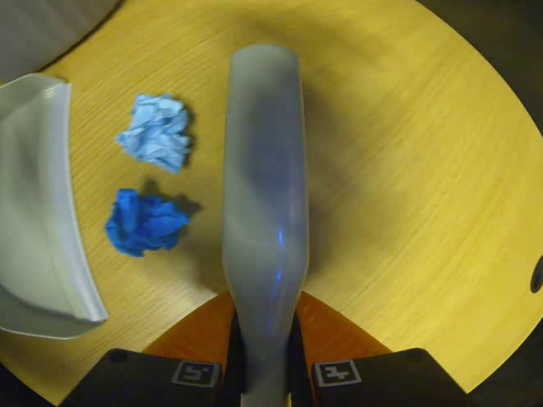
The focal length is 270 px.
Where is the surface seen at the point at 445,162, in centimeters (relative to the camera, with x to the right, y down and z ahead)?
(12.9, -3.2, 16.1)

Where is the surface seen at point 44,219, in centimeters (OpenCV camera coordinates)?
(-16.7, 1.6, 14.1)

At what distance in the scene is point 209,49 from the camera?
0.480ft

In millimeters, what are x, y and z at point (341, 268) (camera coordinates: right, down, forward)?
(44, 47, 157)

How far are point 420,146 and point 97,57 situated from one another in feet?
0.830

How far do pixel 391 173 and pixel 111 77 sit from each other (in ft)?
0.683

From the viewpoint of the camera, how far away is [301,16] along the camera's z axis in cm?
15.1

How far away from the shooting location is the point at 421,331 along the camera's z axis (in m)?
0.165

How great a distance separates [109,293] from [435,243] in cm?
23.4

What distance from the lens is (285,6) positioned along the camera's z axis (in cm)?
15.0

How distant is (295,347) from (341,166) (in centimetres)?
11.6

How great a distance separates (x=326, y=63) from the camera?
6.01 inches

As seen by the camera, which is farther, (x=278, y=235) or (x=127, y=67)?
(x=127, y=67)

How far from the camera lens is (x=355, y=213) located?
15.7 centimetres

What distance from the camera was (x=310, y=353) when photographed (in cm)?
8.2

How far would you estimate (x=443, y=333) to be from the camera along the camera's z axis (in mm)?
166

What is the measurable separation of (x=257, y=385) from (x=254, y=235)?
74mm

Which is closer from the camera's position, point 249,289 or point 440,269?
point 249,289

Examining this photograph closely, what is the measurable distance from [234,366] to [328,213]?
109 millimetres

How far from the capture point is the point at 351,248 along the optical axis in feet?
0.516

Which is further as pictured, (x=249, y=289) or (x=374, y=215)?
(x=374, y=215)
